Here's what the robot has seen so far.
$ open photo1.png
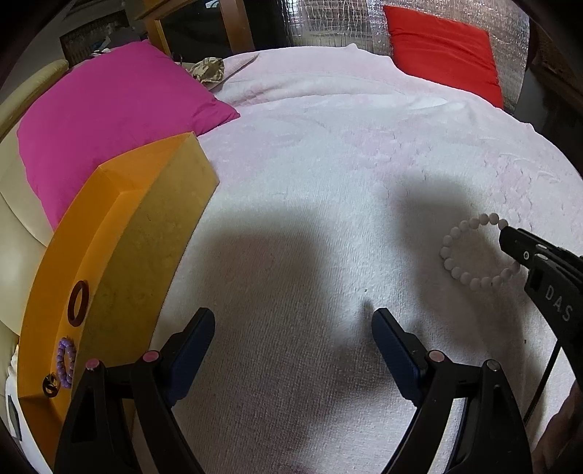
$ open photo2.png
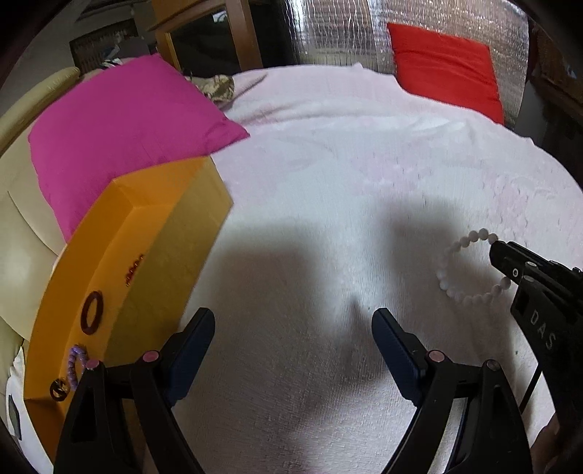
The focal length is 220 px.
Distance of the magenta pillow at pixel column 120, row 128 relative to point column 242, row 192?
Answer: 24.6 cm
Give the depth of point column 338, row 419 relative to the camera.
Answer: 10.3 cm
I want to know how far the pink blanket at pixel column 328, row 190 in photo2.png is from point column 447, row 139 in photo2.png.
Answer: 25.5 cm
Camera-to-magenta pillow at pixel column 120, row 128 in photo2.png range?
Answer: 23.3 cm
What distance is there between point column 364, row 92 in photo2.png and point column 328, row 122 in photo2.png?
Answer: 12.9 cm
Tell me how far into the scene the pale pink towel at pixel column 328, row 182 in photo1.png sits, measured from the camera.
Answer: 18.4 cm
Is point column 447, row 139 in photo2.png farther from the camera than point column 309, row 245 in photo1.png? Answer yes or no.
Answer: Yes
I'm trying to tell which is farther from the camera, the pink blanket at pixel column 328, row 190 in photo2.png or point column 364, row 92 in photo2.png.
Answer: Point column 364, row 92 in photo2.png
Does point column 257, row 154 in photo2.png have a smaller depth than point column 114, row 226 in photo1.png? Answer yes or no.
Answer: No
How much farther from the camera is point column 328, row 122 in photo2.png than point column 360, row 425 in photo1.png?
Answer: 26.0 cm
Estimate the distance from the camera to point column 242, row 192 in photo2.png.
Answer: 24.0 cm
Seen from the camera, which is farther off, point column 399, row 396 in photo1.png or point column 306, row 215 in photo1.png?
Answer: Point column 306, row 215 in photo1.png
